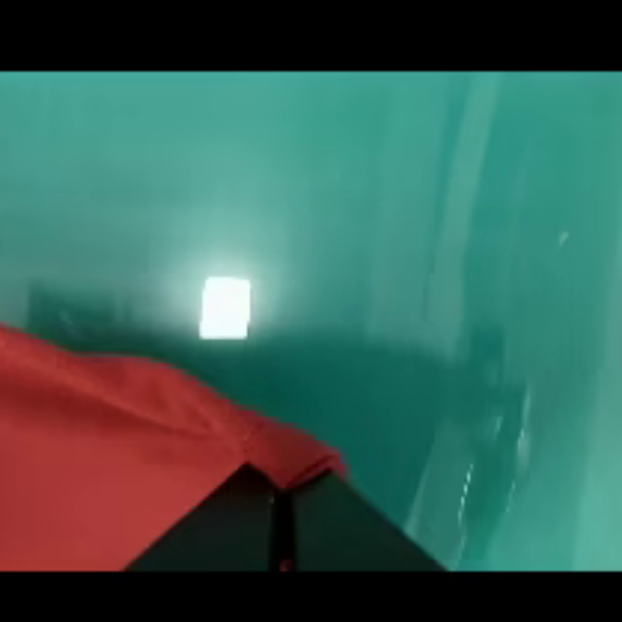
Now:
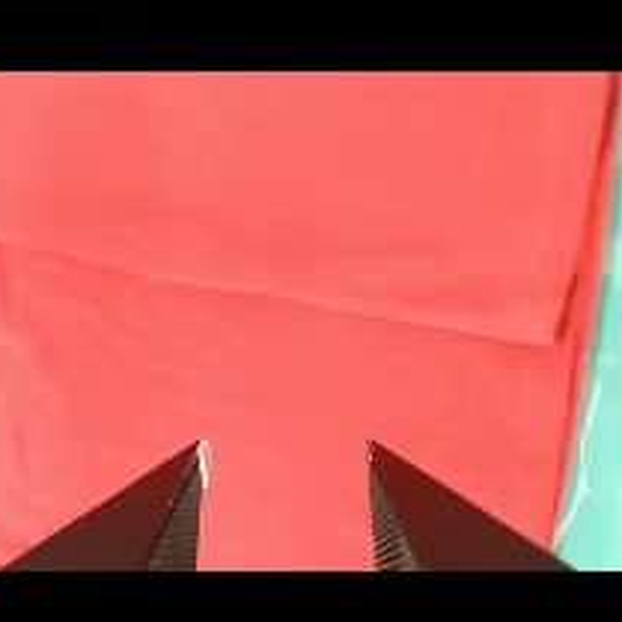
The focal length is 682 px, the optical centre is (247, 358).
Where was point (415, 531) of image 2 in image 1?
on the gripper
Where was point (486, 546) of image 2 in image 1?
on the gripper
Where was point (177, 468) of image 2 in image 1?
on the gripper
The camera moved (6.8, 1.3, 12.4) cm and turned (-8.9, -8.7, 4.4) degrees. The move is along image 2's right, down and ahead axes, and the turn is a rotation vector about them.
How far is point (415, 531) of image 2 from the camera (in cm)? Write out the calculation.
Match in image 1: it moves with the camera, so can't triangulate
Depth by eye ≈ 13.5 cm
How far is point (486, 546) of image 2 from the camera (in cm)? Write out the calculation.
Match in image 1: it moves with the camera, so can't triangulate
Depth by eye ≈ 11.4 cm
